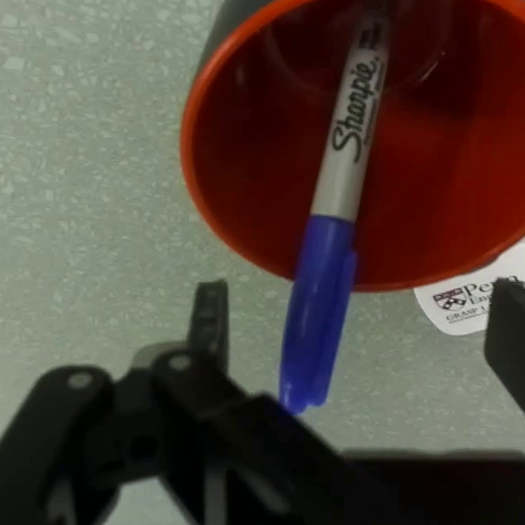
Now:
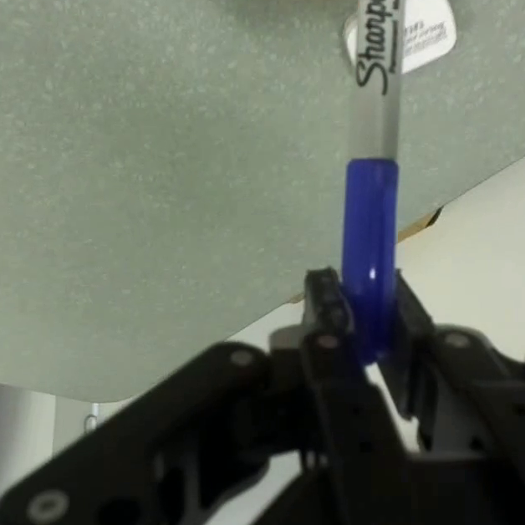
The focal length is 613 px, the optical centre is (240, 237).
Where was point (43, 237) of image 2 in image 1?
hidden
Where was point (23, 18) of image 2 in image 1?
[30, 238]
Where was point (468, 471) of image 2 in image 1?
on the gripper
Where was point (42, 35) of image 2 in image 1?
[51, 255]
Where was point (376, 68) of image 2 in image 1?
moved
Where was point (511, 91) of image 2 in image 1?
out of view
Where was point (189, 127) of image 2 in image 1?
hidden
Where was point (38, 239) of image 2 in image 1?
hidden
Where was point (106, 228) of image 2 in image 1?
hidden
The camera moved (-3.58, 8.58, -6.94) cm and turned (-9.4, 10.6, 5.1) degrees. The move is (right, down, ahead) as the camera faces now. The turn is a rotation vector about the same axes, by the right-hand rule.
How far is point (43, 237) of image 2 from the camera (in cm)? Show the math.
In image 1: hidden, so can't triangulate
Depth ≈ 49.4 cm
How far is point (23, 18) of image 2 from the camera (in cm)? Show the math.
In image 1: (30, 238)
Lens distortion: small
With the camera's turn undone = (30, 238) rotated by (9.4, -10.6, -5.1) degrees = (-114, 158)
Disparity in y = 158 − 18 = 140 px
Pixels from centre = 158 − 237 = -79 px
Depth = (focal length × move down − pixels from centre × move ahead) ÷ disparity = (613 × 8.58 − (-79) × (-6.94)) ÷ 140 = (5259.54 − 548.26) ÷ 140 = 4711.28 ÷ 140 = 33.7 cm
